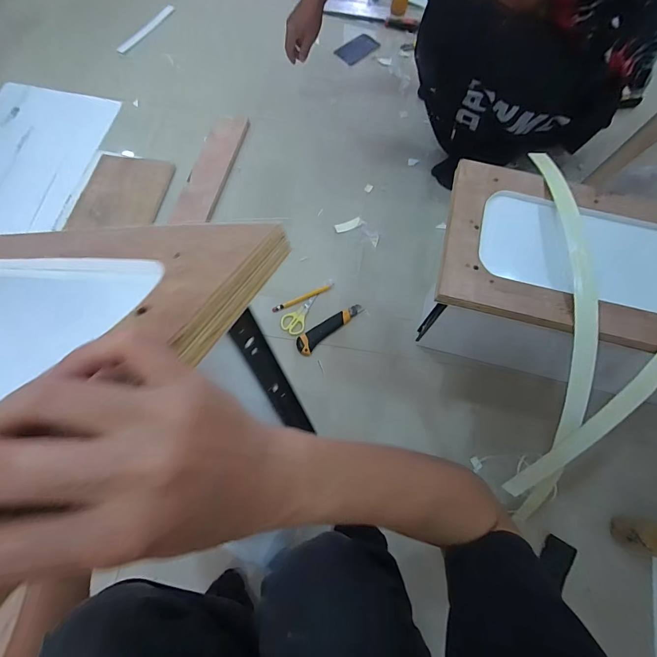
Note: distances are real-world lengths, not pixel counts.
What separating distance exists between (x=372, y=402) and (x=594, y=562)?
18.43 inches

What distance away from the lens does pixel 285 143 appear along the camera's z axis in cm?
95.0

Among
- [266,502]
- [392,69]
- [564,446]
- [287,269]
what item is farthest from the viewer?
[392,69]

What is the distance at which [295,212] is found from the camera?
0.865 metres

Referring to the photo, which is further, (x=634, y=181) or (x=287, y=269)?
(x=634, y=181)

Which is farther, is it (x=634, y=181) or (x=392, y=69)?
(x=392, y=69)

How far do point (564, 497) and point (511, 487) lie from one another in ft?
0.630

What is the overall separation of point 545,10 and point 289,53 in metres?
0.561

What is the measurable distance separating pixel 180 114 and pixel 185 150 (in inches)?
4.14

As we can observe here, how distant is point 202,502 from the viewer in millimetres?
137

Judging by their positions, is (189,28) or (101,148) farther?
(189,28)

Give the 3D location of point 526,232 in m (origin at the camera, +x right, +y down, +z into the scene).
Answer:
(0.292, -0.142, 0.525)

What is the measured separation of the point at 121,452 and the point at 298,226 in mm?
788

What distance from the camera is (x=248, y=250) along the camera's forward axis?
8.08 inches

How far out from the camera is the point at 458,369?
726 millimetres

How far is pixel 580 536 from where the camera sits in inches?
25.01

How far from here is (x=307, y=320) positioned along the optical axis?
2.489 ft

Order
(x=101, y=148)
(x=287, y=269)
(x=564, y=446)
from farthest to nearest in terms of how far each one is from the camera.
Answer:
1. (x=101, y=148)
2. (x=287, y=269)
3. (x=564, y=446)

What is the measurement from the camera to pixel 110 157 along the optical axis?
893 millimetres

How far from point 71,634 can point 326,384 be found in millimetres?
504

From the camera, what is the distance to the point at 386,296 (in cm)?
78.9

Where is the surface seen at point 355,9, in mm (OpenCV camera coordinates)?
(85, -1012, 1128)

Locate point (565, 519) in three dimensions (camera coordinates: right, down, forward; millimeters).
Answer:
(431, 346, 648)
